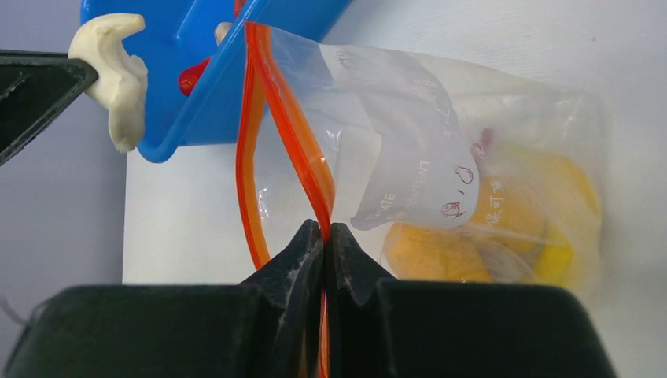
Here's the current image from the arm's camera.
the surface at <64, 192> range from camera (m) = 0.596
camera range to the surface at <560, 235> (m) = 0.249
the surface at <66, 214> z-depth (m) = 0.601
